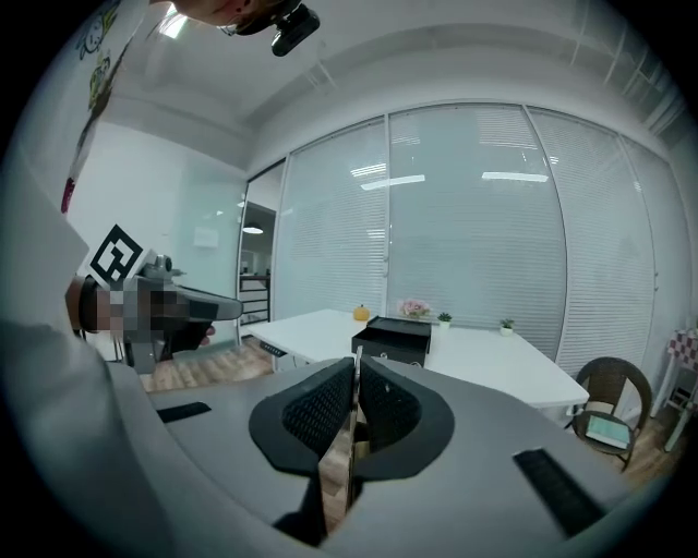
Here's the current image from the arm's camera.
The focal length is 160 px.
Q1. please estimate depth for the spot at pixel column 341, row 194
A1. 117.9 cm.

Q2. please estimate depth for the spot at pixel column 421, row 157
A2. 89.1 cm.

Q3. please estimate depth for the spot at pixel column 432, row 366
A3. 42.6 cm.

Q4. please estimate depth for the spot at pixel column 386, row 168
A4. 100.8 cm.

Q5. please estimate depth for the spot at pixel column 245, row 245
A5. 215.1 cm.

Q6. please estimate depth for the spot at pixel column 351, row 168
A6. 114.9 cm.

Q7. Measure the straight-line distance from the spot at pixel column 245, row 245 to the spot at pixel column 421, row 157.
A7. 239.3 cm.

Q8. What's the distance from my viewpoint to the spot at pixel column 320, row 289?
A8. 123.6 cm.

